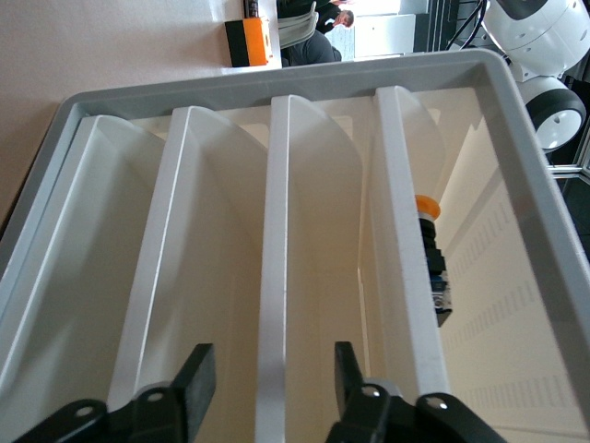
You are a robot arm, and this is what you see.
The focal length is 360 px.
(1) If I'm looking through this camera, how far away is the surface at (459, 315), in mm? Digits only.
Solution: 275
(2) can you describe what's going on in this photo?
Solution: a black gripper is hovering over a pale bin split into long slots by dividers, and the slot on the right holds a dark object with a rounded end. the bin sits by a table surface with another small item on it. in the background there's a seated person and part of a white robot arm.
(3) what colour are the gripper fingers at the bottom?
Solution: they're black.
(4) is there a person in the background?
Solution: yes, someone is sitting in a chair near the top of the photo.
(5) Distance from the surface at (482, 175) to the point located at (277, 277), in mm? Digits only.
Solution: 149
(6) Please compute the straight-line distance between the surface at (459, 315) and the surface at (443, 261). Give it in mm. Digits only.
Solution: 90
